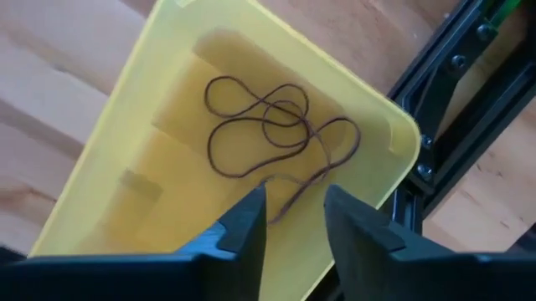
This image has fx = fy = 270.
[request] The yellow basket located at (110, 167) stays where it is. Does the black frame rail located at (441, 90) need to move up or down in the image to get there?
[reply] down
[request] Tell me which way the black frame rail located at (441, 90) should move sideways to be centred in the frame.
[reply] left
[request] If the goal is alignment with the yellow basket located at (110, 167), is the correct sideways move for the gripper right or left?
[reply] left
